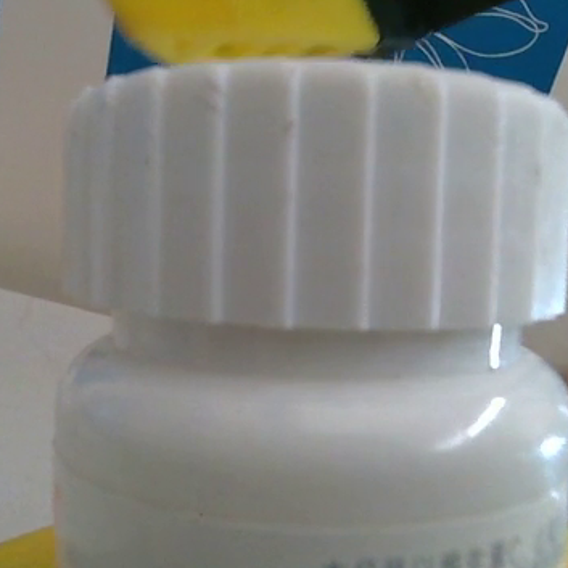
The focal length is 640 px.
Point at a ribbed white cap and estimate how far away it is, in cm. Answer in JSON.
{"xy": [259, 193], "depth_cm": 3.8}
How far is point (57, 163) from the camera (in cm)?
65.0
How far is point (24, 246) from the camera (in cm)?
68.4
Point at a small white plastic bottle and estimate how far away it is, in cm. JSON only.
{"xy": [312, 443], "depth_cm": 3.9}
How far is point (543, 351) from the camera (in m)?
0.69
